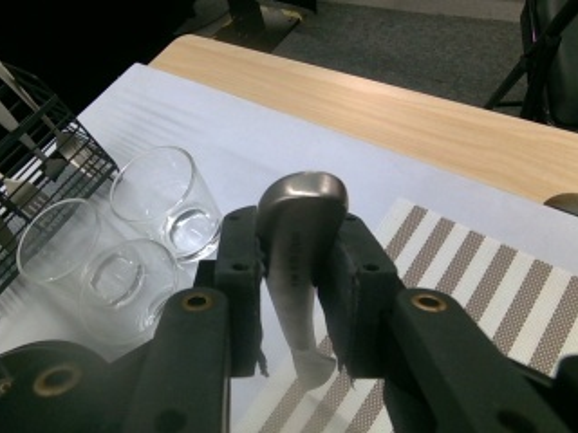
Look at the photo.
Depth-wise, of the rounded handle @ 300,244 and the point at 490,168, the nearer is the rounded handle @ 300,244.
Comparing how far the point at 270,340 and the point at 477,175 are from the camera, the farther is the point at 477,175.
Comparing the point at 123,141 and the point at 284,148, the more distant object is the point at 123,141.
From the rounded handle @ 300,244 to the point at 490,168 it is 12.7 inches.
The picture puts the point at 434,123 at a depth of 15.7 inches.
The point at 221,128 appears at a camera distance of 17.0 inches.
